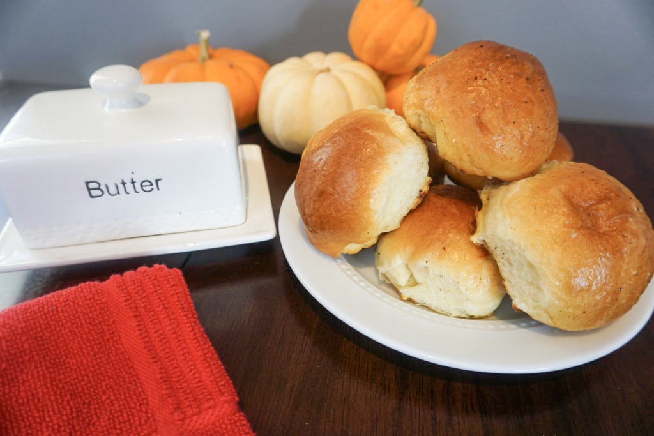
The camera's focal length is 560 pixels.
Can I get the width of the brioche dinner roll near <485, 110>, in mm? Around 72 millimeters, I'd say.
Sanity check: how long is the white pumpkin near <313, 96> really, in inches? I'd guess 3.5 inches.
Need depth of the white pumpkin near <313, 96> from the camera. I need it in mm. The camera is 393 millimeters from the white pumpkin near <313, 96>.
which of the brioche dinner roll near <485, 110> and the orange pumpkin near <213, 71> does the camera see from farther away I think the orange pumpkin.
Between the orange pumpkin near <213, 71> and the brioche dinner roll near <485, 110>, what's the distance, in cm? It comes to 24.5 centimeters.
